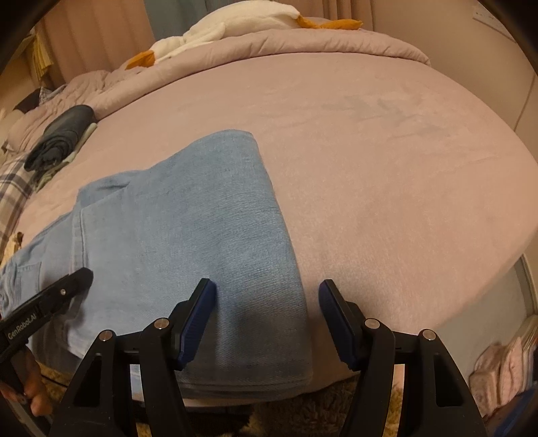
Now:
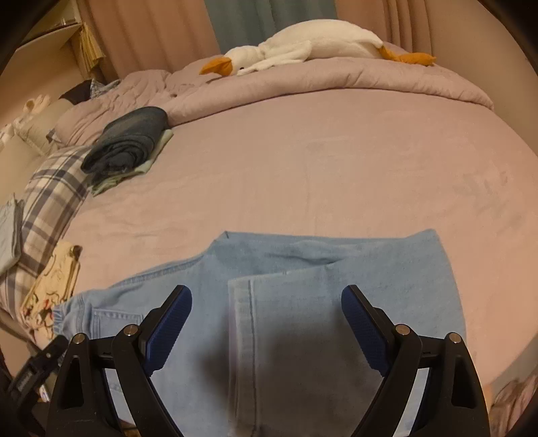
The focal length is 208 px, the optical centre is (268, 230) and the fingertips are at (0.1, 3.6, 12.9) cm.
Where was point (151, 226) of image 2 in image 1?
[63, 197]
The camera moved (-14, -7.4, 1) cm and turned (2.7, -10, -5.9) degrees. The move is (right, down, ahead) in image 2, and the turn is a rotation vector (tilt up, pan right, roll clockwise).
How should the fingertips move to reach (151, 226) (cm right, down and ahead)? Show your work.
Same point in image 1: (63, 197)
Lens distortion: too large to triangulate
Depth: about 28.4 cm
Right of the camera: about -18.0 cm
Down from the camera: about -0.7 cm
From the fingertips = (right, down, depth) - fingertips = (-18.0, -0.7, 28.4) - (0.1, 3.6, 12.9) = (-18.1, -4.3, 15.5) cm
Between the fingers? no
